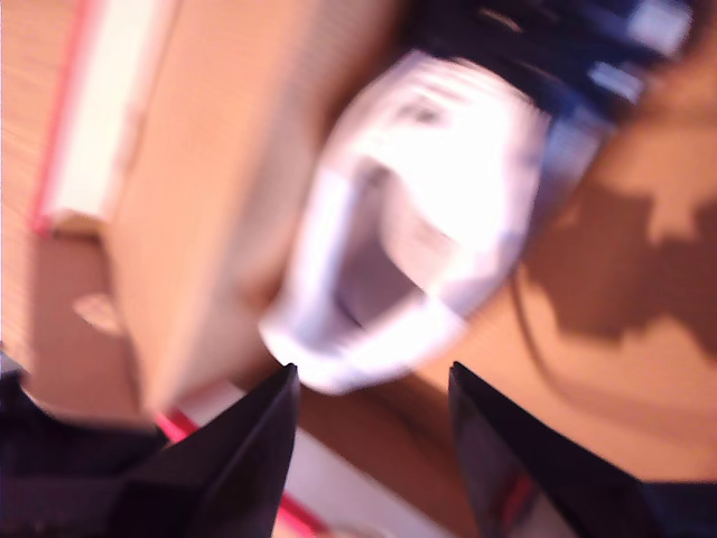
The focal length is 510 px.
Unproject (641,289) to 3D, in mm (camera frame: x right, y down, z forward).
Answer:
(113, 9, 210)

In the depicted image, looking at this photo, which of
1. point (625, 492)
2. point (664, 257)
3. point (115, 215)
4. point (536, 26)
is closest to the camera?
point (625, 492)

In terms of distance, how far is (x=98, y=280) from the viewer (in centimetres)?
30.8

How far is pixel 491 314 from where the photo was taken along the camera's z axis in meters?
0.250

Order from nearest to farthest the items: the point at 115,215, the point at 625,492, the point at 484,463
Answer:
the point at 625,492
the point at 484,463
the point at 115,215

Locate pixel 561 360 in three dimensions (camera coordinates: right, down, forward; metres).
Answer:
(0.090, 0.042, 0.235)

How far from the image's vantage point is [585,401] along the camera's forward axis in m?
0.232

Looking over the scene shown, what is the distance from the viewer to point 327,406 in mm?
260

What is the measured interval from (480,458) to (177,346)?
149 millimetres

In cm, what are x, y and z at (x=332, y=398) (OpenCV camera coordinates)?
(-1.7, 6.8, 26.6)

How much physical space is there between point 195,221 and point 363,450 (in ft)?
0.429

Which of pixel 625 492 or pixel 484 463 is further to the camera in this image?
pixel 484 463

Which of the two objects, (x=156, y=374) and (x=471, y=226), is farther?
(x=156, y=374)

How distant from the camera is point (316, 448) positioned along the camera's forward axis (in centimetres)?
23.1

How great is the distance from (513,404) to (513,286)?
144mm

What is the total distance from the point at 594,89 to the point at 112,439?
0.249 metres

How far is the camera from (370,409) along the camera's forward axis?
274mm

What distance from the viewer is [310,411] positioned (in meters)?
0.250

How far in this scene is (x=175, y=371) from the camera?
0.218 metres

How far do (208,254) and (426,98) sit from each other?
0.099 meters

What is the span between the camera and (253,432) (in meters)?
0.094

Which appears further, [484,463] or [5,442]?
[5,442]

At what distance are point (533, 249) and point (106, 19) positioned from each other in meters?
0.291
